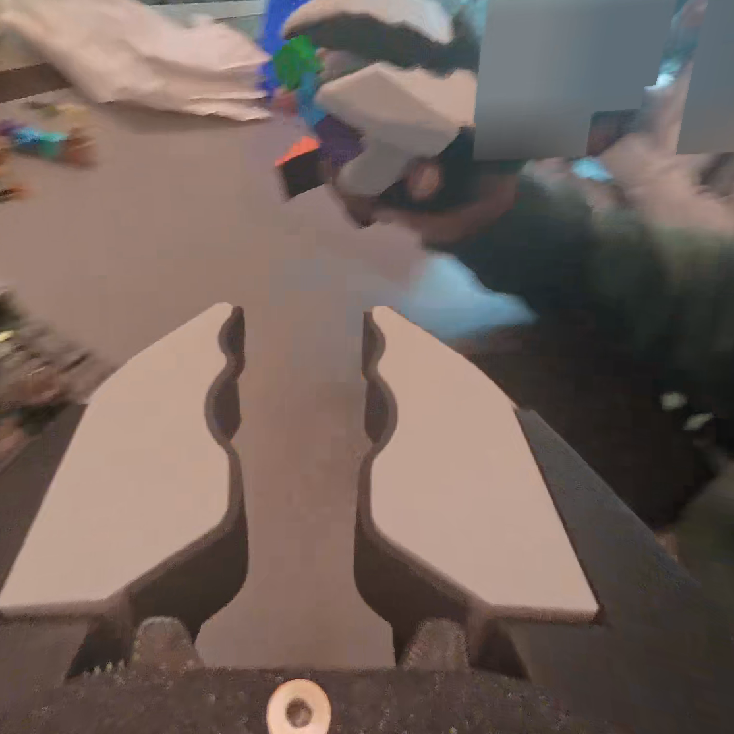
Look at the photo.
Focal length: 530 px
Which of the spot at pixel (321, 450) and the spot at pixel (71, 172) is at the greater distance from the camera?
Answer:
The spot at pixel (71, 172)
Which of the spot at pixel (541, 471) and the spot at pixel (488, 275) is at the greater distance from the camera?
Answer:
The spot at pixel (488, 275)
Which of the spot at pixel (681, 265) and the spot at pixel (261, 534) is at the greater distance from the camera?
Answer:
The spot at pixel (681, 265)
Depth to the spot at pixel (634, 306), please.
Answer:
Around 37.2 centimeters
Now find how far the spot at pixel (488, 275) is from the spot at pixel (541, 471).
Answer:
Around 28.4 centimeters
